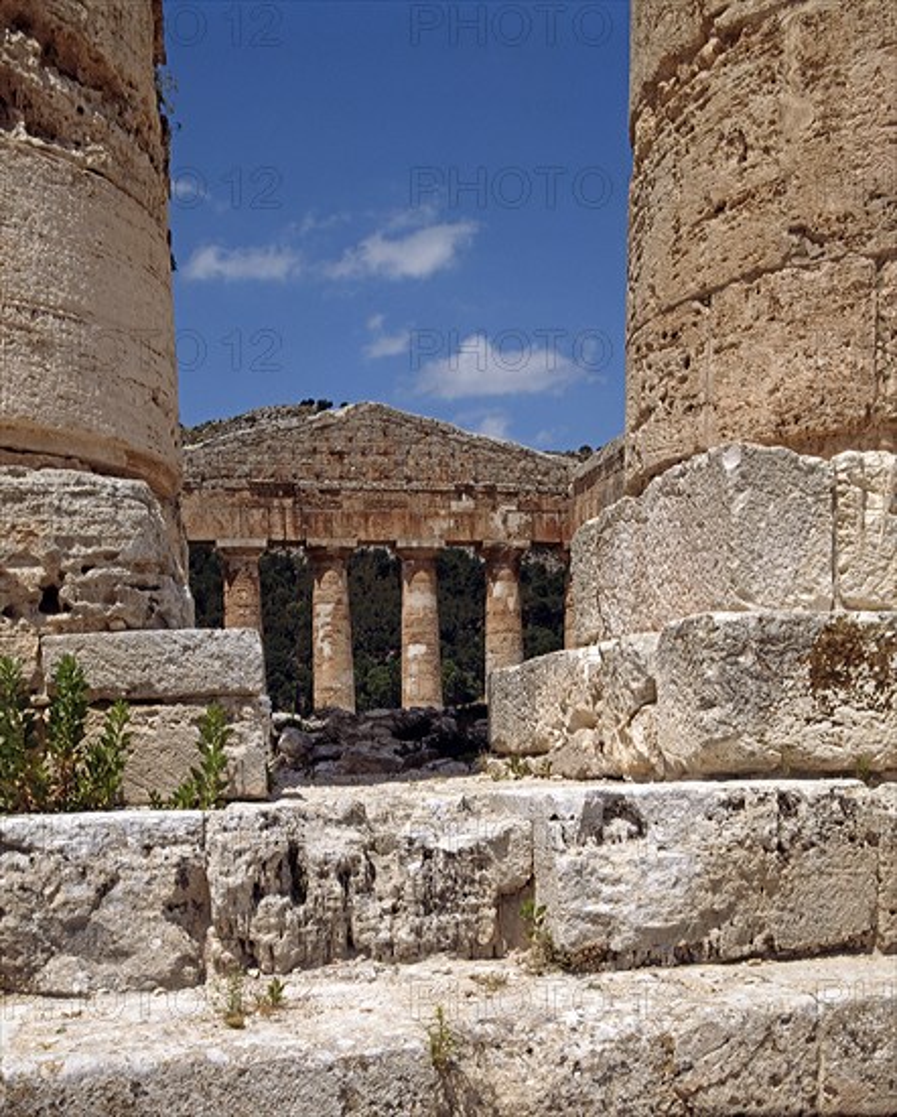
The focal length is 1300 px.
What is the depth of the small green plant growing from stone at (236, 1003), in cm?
291.4
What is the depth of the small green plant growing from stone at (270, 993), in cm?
292.4
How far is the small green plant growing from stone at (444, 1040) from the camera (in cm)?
280.1
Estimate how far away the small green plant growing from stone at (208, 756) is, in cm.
353.3
